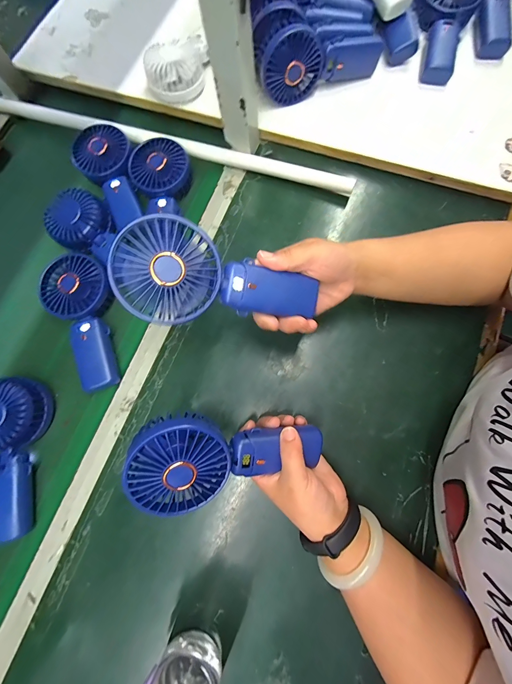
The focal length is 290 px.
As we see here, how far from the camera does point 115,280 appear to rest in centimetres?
22.9

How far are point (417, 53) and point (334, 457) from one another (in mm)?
601

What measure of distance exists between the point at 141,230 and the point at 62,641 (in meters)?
0.432

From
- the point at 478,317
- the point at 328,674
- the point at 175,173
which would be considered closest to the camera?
the point at 328,674

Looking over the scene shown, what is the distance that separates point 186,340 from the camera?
15.27 inches

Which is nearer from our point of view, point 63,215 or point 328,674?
point 328,674

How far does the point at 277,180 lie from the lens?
42.9cm

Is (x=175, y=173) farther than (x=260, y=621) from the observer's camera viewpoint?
Yes

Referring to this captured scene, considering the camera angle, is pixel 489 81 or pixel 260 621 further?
pixel 489 81

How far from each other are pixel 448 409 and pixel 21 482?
515mm

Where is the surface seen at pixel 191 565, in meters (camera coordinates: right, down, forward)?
(-0.074, 0.257, 0.346)

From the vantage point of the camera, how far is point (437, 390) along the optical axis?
36.0 centimetres

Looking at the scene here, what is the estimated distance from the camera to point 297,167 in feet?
1.347

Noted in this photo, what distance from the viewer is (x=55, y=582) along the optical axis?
0.337 meters

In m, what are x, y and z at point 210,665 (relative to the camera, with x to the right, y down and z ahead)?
(-0.045, 0.319, 0.299)

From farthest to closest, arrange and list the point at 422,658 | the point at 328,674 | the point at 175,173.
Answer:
the point at 175,173, the point at 328,674, the point at 422,658

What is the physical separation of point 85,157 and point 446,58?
55.0 cm

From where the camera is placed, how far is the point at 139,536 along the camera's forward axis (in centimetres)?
35.2

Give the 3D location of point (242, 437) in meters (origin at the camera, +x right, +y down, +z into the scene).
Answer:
(-0.012, 0.091, 0.281)

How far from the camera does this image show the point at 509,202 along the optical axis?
39.3 centimetres

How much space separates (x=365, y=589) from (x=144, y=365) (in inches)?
13.45

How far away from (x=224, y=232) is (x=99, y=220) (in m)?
0.176

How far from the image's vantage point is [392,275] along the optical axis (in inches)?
12.00
